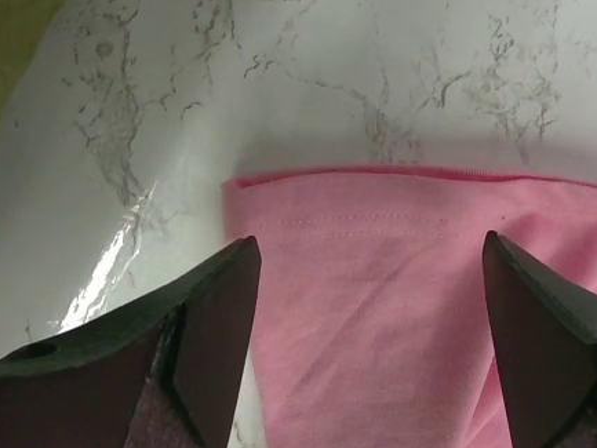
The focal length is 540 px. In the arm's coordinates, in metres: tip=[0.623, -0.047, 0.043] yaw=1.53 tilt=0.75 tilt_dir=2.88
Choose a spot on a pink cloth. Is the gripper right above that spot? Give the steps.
Pink cloth: pixel (372, 354)
Spot straight below the gripper: (352, 224)
Error right in the image ≈ 0.007 m
Error up in the image ≈ -0.047 m
Image right, in the arm's axes = (cos(yaw), sin(yaw)) = (cos(1.53), sin(1.53)) = (0.041, 0.999)
Image up, in the arm's axes = (-sin(yaw), cos(yaw)) = (-0.999, 0.041)
Move = error right * image right + error up * image up = 0.007 * (0.041, 0.999) + (-0.047) * (-0.999, 0.041) = (0.047, 0.005) m
New position = tip + move = (0.623, -0.047) + (0.047, 0.005) = (0.670, -0.042) m
Length of the move = sqrt(0.047^2 + 0.005^2) = 0.047 m
Lined up (within 0.02 m)? 0.047 >= 0.02, so no
